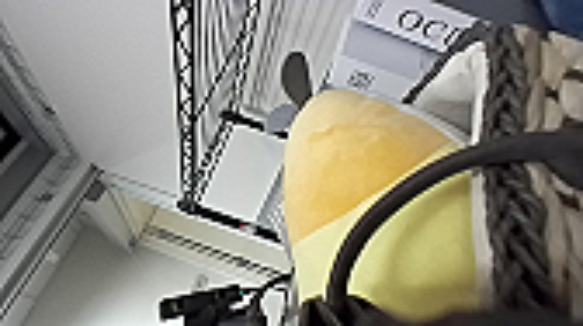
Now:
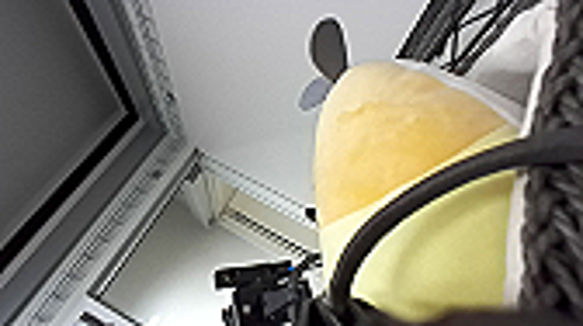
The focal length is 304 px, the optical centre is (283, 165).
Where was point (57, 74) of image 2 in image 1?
out of view
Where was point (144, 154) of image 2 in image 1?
[29, 177]
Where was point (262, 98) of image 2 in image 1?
[142, 101]
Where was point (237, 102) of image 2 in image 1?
[119, 107]
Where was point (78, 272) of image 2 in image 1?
out of view
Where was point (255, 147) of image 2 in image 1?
[151, 154]
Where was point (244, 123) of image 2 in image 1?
[133, 129]
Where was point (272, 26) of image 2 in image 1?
[127, 22]
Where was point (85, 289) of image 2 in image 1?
out of view
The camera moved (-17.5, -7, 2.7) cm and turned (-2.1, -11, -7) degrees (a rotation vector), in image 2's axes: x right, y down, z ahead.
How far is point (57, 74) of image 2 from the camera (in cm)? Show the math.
Same point in image 1: out of view, so can't triangulate
Depth: about 131.4 cm
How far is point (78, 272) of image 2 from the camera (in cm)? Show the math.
Same point in image 1: out of view, so can't triangulate
Depth: about 139.1 cm
